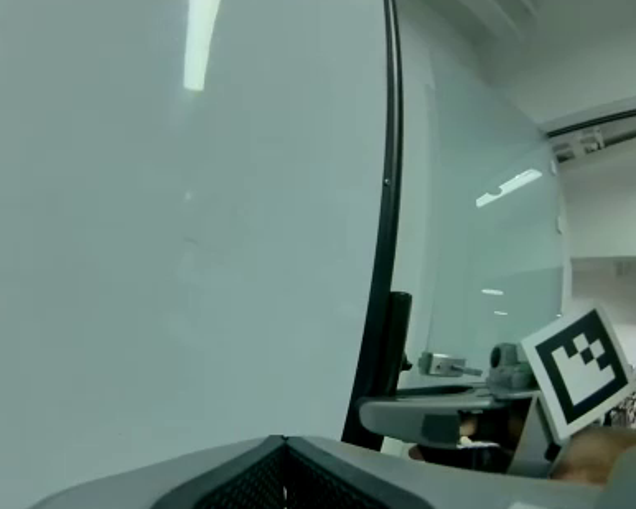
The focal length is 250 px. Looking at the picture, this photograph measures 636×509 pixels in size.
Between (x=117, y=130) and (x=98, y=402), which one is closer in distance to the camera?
(x=98, y=402)

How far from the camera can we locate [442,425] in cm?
12.5

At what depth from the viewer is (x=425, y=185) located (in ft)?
3.206

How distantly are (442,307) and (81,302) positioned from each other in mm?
968

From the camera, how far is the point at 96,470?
0.416 ft

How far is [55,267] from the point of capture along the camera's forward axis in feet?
0.498

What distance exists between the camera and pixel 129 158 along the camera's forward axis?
200mm

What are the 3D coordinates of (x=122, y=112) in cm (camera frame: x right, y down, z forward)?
(-18.5, -15.5, 20.0)

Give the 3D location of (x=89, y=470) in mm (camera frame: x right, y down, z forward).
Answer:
(-228, 203, 123)

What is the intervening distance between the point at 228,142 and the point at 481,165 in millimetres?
1105

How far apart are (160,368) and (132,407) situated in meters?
0.051

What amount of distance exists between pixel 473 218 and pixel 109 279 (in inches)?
43.26

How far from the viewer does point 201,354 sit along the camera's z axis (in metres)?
0.212

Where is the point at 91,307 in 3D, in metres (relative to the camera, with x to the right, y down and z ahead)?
(-0.199, 0.036, 0.165)

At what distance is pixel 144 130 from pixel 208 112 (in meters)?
0.070

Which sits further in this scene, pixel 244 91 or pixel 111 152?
pixel 244 91

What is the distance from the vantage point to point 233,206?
251 millimetres

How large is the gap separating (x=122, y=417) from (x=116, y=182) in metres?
0.227

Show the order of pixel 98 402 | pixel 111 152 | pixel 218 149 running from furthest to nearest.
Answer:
pixel 218 149
pixel 111 152
pixel 98 402

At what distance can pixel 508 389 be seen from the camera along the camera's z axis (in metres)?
0.124

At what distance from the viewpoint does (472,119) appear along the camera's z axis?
106.2 centimetres

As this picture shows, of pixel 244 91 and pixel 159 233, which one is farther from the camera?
pixel 244 91

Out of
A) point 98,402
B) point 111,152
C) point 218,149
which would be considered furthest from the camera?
point 218,149
